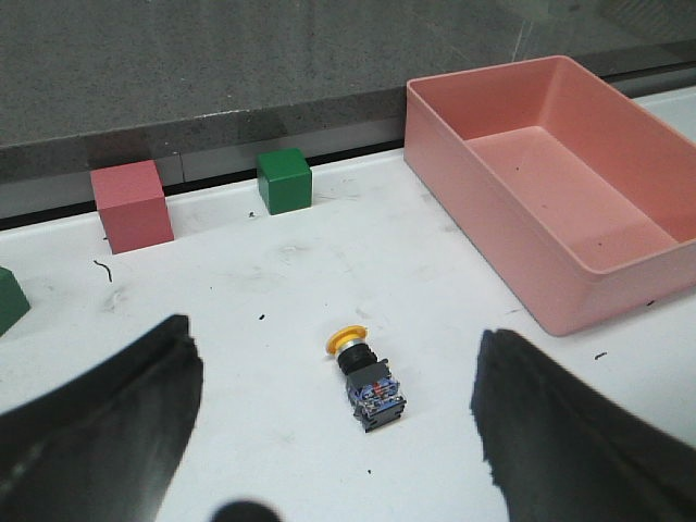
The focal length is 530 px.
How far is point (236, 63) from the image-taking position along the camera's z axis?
0.622 metres

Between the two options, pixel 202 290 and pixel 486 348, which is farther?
pixel 202 290

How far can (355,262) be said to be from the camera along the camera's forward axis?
54.0cm

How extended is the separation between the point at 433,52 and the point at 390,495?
0.520m

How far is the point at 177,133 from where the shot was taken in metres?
0.541

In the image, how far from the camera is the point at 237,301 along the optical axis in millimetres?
494

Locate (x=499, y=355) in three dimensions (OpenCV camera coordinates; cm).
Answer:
(2.9, 2.3, 10.2)

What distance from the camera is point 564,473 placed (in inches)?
3.14

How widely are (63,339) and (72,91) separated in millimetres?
260

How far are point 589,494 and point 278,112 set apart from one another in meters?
0.536

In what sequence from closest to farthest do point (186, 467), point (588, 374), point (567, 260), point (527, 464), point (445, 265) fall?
point (527, 464)
point (186, 467)
point (567, 260)
point (588, 374)
point (445, 265)

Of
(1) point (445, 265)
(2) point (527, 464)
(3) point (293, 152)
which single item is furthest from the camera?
(3) point (293, 152)

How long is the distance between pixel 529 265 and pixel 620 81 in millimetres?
461

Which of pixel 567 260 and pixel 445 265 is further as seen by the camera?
pixel 445 265

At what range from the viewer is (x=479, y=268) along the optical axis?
21.42 inches

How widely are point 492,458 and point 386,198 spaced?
20.36 inches

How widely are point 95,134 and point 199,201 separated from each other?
0.125 metres

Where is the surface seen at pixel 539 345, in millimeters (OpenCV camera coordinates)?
(172, 98, 483)

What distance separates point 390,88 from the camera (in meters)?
0.609

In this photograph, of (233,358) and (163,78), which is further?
(163,78)

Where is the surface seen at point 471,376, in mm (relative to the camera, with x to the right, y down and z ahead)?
(104, 119, 455)

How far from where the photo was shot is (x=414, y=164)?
0.640 metres

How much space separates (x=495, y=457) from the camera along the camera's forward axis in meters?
0.102
